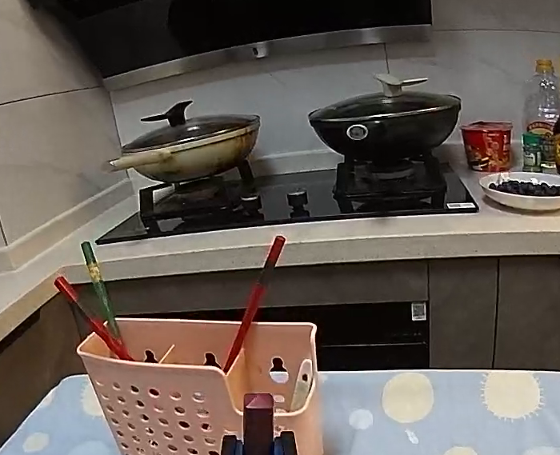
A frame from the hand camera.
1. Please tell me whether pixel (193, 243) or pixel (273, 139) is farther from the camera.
pixel (273, 139)
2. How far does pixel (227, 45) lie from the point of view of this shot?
1.23 m
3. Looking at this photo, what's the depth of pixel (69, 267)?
0.90 m
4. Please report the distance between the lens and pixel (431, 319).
0.81 m
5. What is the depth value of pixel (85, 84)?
1.27 m
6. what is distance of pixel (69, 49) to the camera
1.20 m
